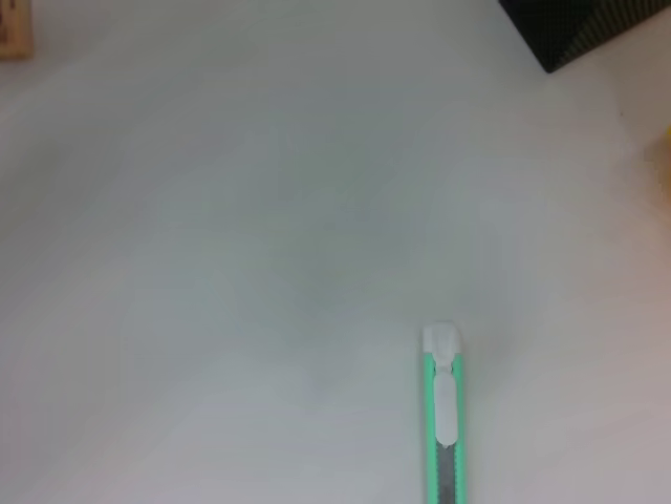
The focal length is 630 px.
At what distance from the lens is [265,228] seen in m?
0.276

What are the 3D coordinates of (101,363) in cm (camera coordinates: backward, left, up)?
(-27.1, 10.2, -4.7)

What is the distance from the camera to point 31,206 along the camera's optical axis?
0.281 m

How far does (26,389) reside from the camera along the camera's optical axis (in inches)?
10.65

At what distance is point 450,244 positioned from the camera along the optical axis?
27.3 centimetres

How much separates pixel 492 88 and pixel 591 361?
0.407 ft

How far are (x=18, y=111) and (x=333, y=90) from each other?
0.142 m

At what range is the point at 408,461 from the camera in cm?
26.2

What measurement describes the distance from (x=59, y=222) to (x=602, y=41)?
0.247m

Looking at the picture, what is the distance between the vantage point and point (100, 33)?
11.45 inches

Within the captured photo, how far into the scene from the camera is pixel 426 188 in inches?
10.88

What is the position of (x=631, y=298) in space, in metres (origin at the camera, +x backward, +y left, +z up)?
(-0.267, -0.121, -0.019)

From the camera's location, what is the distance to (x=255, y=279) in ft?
0.898

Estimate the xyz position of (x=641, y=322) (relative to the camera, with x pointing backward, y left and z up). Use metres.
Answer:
(-0.266, -0.124, -0.029)

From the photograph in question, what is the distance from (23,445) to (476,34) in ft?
0.862

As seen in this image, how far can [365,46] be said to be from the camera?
0.286m

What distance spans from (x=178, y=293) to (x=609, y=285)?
0.599 ft
